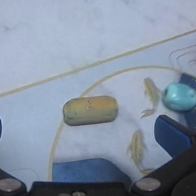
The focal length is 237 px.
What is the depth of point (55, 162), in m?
0.194
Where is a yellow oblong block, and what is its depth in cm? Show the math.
Pixel: (90, 110)
Endpoints: (62, 113), (118, 108)
Span in the image = √((118 − 62)² + (113 − 108)²) = 56 px
True span ≈ 5.3 cm
Depth = focal length × true span ÷ span in the image = 237 × 5.3 ÷ 56 = 22.4 cm
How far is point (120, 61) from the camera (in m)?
0.278
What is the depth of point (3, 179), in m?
0.061
